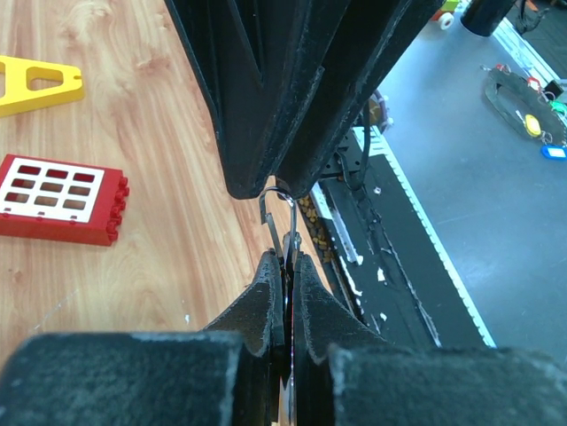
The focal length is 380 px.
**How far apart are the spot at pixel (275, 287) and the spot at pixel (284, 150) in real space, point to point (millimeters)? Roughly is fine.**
40

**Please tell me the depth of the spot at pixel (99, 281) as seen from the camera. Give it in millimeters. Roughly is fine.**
329

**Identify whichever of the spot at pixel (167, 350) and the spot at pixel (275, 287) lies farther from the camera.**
spot at pixel (275, 287)

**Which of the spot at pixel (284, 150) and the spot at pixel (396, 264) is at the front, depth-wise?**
spot at pixel (284, 150)

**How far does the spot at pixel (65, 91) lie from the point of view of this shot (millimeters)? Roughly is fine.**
410

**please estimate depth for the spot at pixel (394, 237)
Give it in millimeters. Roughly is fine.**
423

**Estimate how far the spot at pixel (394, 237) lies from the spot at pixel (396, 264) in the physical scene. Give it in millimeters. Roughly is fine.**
32

